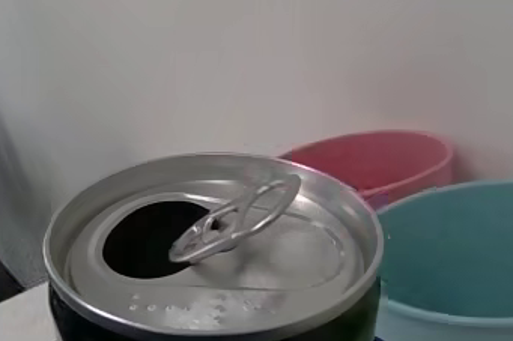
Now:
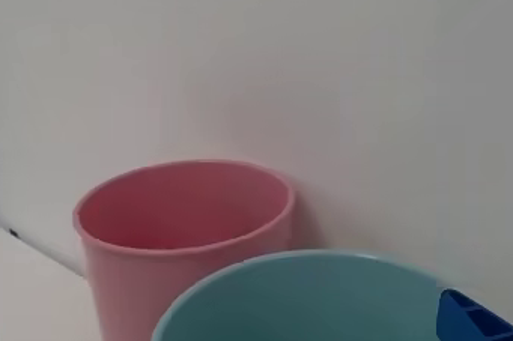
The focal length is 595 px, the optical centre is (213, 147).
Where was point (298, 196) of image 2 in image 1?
[454, 149]
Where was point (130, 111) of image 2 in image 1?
[290, 101]
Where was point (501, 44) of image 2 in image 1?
out of view
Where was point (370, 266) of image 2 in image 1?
out of view
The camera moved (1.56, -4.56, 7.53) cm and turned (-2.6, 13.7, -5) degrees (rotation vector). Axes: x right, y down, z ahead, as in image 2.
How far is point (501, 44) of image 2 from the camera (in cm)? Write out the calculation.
Match in image 1: out of view, so can't triangulate
Estimated depth ≈ 33.2 cm
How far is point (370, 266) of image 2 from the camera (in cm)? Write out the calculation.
Match in image 1: out of view, so can't triangulate
Estimated depth ≈ 33.6 cm
